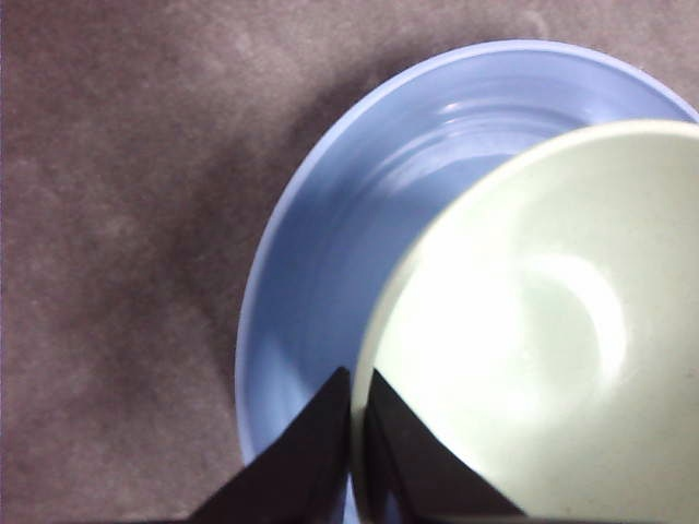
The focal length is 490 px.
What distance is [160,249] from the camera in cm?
15.0

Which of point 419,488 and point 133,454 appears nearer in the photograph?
point 419,488

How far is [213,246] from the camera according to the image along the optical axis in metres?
0.154

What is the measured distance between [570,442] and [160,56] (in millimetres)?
173

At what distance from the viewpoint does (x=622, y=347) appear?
0.156 meters

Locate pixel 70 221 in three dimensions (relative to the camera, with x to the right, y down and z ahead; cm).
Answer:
(-8.3, -1.2, 14.4)

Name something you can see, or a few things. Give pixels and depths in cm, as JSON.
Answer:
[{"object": "bowl", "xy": [546, 337], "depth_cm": 15.7}, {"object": "plate", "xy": [317, 274], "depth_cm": 15.0}]

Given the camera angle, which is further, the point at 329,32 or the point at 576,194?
the point at 329,32

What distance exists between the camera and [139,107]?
151 mm

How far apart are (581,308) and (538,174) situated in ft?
0.184

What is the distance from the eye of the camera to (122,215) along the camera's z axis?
0.148 m

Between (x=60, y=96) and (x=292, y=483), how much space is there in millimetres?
132

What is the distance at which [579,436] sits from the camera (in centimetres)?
15.4

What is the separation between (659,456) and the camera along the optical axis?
0.485ft

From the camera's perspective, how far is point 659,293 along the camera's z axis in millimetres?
149

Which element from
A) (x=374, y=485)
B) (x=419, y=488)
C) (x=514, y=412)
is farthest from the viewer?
(x=514, y=412)

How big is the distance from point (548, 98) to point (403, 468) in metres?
0.139

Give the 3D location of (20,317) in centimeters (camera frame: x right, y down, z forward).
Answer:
(-9.4, 1.5, 13.9)
